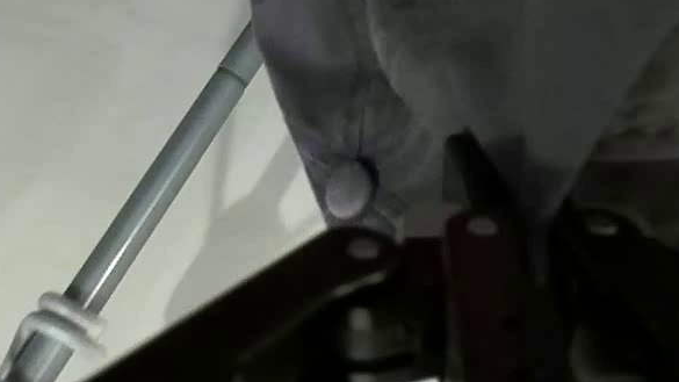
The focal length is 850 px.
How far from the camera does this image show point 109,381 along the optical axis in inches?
3.79

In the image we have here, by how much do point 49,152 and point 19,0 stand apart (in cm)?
25.9

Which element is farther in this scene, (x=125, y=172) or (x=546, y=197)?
(x=125, y=172)

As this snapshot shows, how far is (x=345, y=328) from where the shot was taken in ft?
0.380

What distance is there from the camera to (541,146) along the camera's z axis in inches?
5.73

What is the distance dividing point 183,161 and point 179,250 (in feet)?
0.514

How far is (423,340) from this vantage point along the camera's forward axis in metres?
0.126

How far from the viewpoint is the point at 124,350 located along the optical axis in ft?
2.423

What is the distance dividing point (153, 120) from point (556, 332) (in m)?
0.805

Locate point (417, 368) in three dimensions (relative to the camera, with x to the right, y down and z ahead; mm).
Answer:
(11, 26, 128)

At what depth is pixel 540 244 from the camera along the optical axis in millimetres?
137

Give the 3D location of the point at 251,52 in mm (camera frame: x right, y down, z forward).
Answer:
(-70, -110, 668)

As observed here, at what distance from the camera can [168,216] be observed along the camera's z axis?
795 millimetres

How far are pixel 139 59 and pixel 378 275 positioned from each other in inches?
33.31

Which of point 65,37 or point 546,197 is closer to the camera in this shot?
point 546,197

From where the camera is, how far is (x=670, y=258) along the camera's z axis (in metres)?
0.121

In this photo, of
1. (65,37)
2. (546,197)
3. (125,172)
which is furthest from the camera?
(65,37)

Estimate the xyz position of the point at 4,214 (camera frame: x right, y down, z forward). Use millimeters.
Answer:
(-335, 22, 858)

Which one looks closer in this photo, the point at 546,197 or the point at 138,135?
the point at 546,197

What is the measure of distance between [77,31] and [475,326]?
95.2 centimetres

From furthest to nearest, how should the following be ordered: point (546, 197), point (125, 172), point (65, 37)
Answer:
point (65, 37) → point (125, 172) → point (546, 197)

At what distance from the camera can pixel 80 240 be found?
32.01 inches

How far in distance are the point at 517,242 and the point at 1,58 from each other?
3.180 feet
